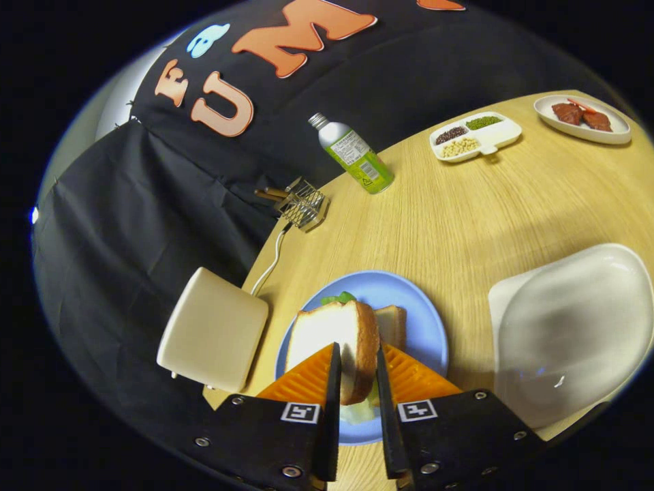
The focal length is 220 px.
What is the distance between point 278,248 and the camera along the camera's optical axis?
60.0 centimetres

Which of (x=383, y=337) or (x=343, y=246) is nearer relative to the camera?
(x=383, y=337)

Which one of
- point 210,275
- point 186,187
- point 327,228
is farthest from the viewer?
point 186,187

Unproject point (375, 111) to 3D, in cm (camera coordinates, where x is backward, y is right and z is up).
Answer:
(-50.4, 11.9, 42.9)

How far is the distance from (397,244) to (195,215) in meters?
1.071

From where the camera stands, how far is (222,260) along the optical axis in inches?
39.88

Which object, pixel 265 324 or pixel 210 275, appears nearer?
pixel 210 275

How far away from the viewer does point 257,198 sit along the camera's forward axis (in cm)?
109.8

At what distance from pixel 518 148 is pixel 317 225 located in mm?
429

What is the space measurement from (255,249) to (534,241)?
3.647 feet

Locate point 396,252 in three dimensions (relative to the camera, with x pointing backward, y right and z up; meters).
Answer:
(-0.261, 0.083, -0.010)

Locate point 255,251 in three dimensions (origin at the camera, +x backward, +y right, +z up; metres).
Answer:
(-1.095, -0.366, -0.031)

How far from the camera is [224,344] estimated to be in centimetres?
30.3

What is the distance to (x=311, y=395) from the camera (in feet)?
0.259

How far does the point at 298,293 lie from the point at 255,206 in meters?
0.868

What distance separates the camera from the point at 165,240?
0.849 m

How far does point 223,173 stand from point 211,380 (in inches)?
43.91

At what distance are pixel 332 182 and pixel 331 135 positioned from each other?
0.339 metres

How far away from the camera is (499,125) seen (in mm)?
221

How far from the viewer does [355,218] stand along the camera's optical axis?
1.295 feet

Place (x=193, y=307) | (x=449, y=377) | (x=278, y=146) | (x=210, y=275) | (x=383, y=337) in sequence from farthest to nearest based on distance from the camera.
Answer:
(x=278, y=146)
(x=210, y=275)
(x=193, y=307)
(x=383, y=337)
(x=449, y=377)

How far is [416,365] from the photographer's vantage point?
0.097 meters
